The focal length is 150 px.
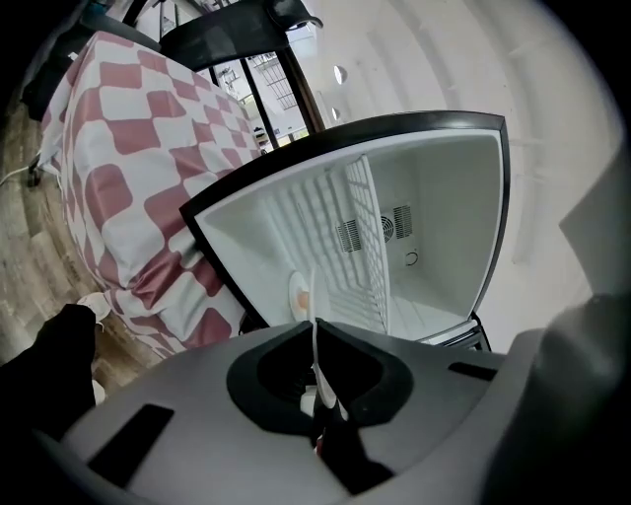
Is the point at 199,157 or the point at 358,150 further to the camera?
the point at 199,157

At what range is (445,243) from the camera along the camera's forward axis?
0.274 meters

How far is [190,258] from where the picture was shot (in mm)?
179

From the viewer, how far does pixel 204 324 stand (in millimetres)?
172

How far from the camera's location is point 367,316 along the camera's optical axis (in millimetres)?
356

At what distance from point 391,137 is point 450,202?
0.724 feet

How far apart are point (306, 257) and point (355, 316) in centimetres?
20.8

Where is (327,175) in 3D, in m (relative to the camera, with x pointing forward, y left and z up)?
(0.308, -0.029, 0.169)

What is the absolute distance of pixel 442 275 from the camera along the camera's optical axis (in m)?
0.309

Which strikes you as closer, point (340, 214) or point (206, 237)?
point (206, 237)

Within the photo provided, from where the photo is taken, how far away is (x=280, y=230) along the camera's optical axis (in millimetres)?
376

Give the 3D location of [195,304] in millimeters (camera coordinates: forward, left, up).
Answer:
(169, 166, -74)

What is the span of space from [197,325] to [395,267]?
1.586 feet

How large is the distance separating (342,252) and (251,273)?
24.8 centimetres

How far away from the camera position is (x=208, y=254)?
18.7 cm

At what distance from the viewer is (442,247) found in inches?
11.32

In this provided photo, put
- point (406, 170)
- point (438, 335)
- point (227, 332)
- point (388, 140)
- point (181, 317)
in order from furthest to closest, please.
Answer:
point (406, 170)
point (438, 335)
point (227, 332)
point (181, 317)
point (388, 140)
